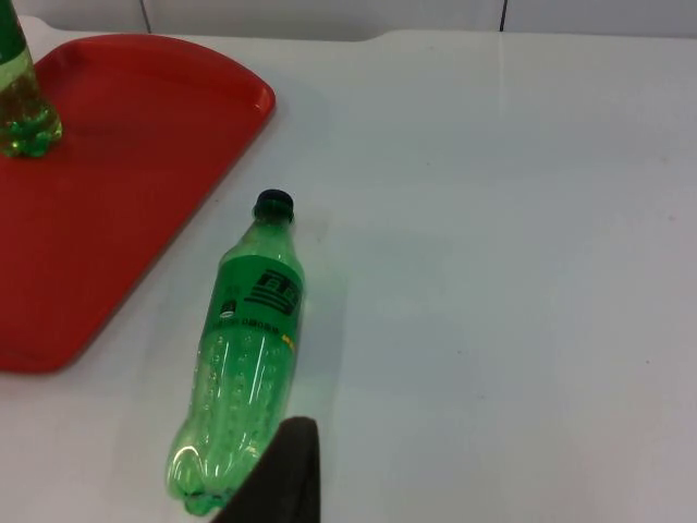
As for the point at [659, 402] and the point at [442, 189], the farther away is the point at [442, 189].
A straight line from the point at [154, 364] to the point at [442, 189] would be 27.6 cm long.
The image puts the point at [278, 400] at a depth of 40.2 cm.
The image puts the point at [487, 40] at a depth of 71.1 cm.
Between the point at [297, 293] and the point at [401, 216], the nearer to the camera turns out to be the point at [297, 293].
